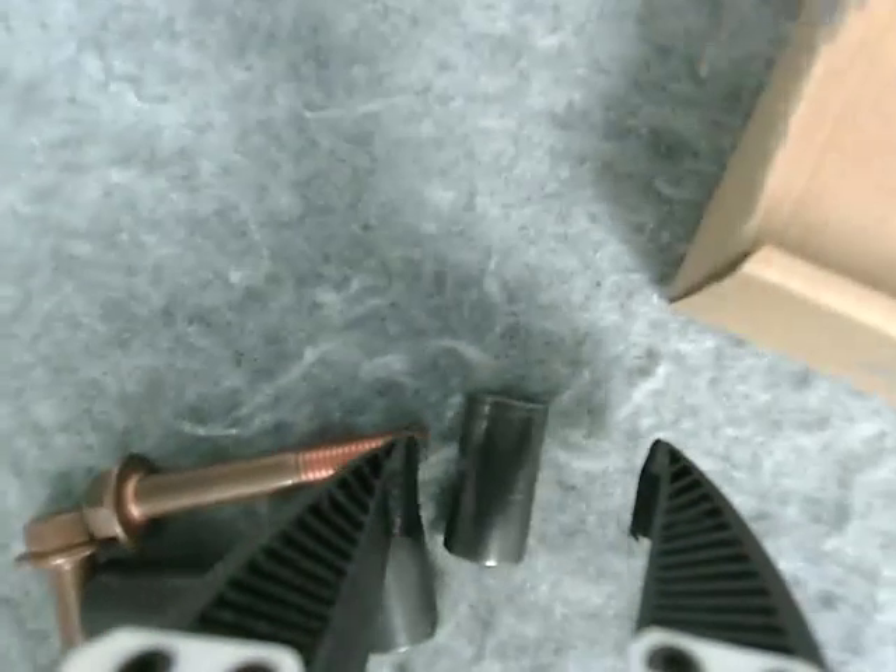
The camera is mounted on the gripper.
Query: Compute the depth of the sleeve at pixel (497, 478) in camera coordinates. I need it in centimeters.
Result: 12.9
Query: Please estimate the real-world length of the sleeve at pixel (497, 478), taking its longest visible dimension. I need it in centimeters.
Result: 3.4
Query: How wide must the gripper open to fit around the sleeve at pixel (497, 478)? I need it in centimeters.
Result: 1.7
